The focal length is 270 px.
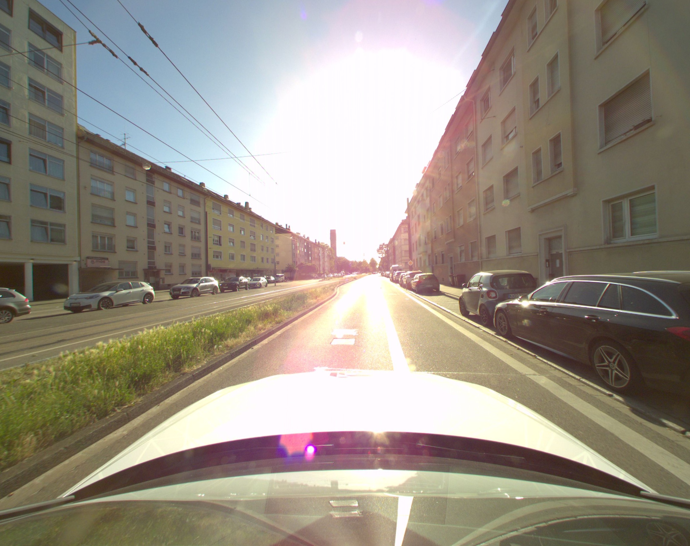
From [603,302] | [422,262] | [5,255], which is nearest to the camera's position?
[603,302]

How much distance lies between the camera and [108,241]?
2823 cm

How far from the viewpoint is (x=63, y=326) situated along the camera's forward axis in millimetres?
9548

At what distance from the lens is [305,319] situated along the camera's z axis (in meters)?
8.75

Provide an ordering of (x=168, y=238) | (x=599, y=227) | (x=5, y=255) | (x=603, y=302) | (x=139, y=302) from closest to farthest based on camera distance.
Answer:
(x=603, y=302) < (x=599, y=227) < (x=139, y=302) < (x=5, y=255) < (x=168, y=238)

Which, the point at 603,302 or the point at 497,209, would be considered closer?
the point at 603,302

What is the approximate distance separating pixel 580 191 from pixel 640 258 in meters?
3.19

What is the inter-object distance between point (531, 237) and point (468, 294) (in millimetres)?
6538

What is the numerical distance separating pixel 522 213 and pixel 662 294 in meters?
12.1

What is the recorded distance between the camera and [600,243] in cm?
876

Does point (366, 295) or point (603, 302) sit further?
point (366, 295)

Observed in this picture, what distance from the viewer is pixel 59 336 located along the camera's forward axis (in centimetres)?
773

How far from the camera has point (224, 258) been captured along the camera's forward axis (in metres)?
49.8

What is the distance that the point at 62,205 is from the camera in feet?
78.1

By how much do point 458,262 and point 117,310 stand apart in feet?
79.0

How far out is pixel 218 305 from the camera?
15.0 meters

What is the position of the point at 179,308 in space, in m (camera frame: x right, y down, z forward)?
(-8.37, 1.81, 13.64)

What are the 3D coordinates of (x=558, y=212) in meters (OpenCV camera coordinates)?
(8.69, -2.42, 10.69)

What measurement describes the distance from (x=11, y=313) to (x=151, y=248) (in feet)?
81.5

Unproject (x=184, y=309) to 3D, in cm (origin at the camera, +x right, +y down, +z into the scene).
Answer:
(-791, 179, 1321)

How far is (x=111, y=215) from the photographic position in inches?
1117

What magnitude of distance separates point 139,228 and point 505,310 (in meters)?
38.4

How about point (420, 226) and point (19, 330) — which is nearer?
point (19, 330)
